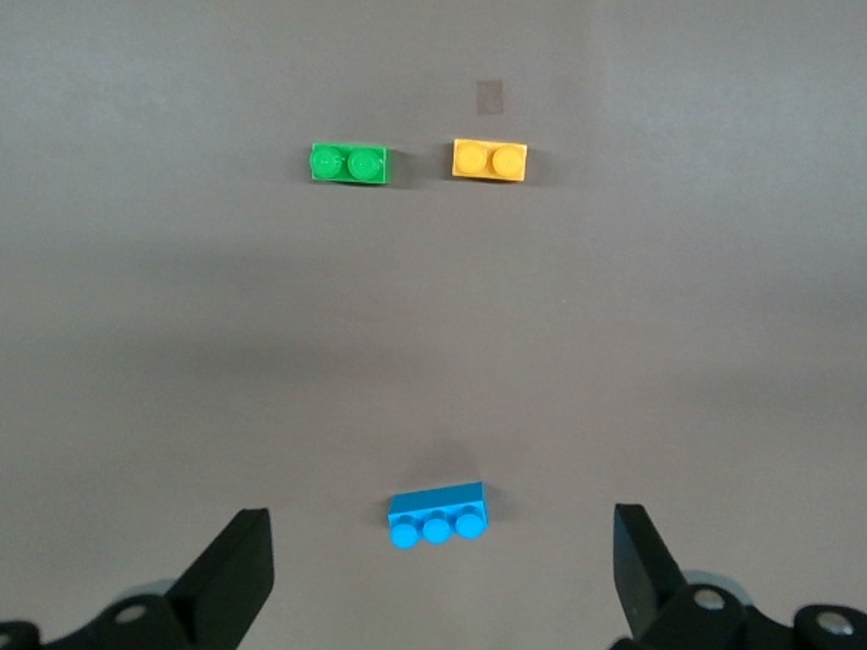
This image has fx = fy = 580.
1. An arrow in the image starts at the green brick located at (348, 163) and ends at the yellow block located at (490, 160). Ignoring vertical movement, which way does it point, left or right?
Right
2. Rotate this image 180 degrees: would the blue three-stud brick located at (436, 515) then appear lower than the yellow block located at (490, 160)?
No
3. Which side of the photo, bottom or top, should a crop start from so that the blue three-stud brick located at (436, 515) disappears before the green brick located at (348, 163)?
Bottom
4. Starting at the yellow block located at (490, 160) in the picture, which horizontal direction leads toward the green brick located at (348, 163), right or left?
Left
